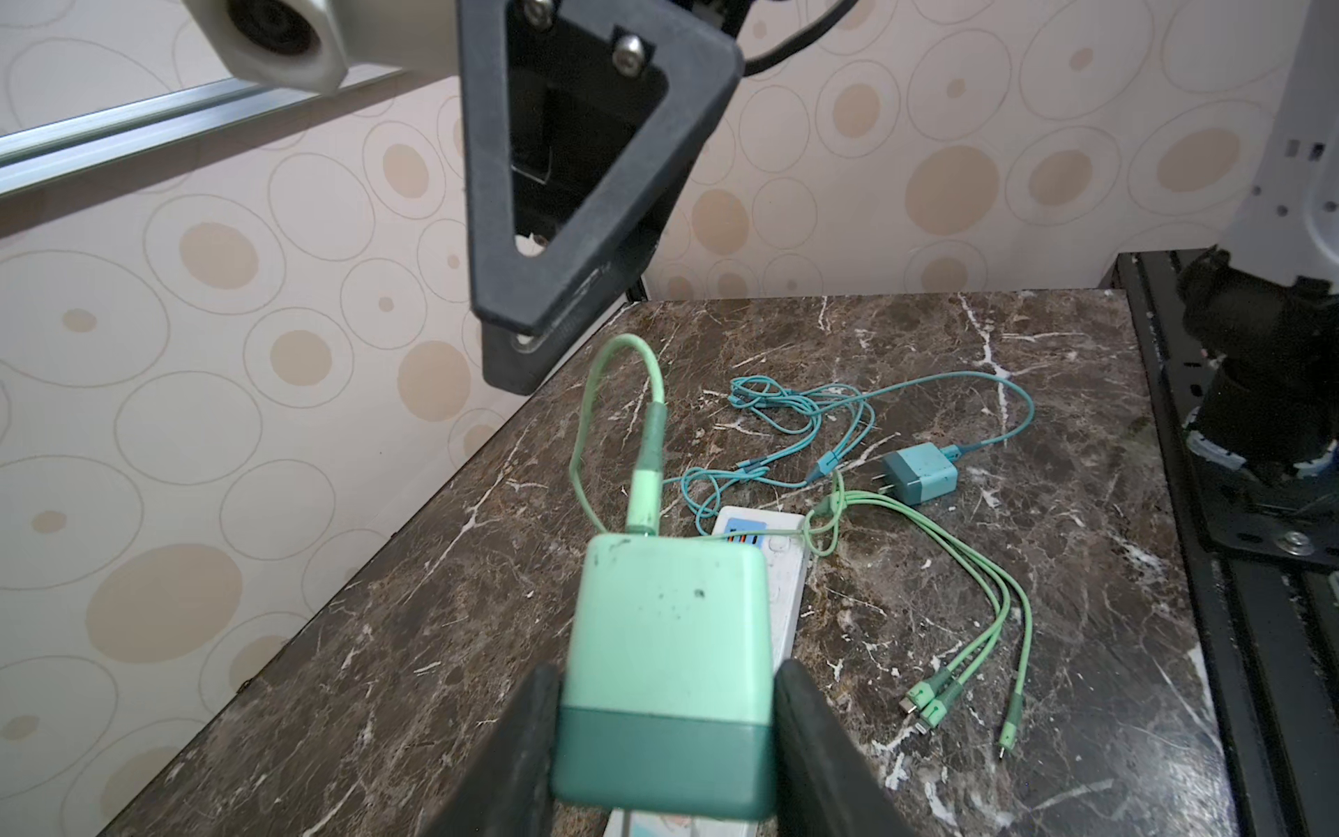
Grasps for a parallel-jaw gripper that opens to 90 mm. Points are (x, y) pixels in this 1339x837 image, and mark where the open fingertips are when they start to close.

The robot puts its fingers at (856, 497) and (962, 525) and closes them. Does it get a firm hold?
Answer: No

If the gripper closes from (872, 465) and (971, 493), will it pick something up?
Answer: Yes

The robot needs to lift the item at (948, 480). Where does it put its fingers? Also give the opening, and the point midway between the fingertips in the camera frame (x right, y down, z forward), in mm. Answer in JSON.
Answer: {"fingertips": [[860, 484], [975, 486]], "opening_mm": 88, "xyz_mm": [218, 55, 405]}

